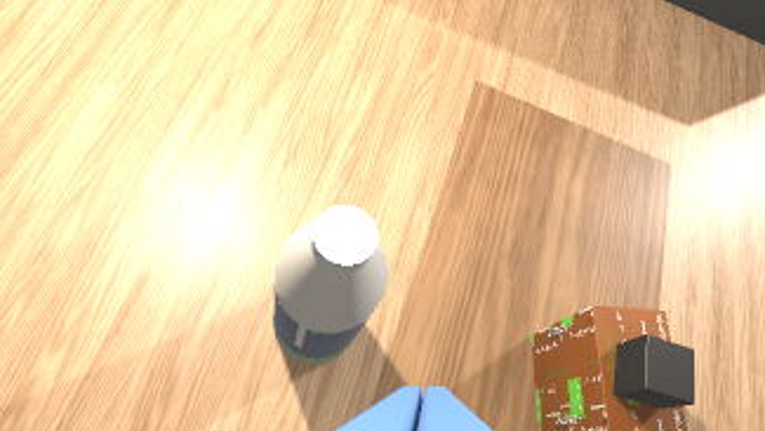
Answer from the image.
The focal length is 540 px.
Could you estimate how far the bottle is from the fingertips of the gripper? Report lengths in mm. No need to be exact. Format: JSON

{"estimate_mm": 109}

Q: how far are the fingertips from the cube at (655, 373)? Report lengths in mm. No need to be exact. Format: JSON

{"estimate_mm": 199}

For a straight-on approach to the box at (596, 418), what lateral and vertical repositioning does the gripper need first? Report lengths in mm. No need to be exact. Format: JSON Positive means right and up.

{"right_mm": 102, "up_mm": -83}

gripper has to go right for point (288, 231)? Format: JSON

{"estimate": false}

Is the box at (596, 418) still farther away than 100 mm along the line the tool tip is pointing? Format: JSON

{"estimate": true}

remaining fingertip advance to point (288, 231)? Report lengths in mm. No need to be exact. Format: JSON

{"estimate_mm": 253}

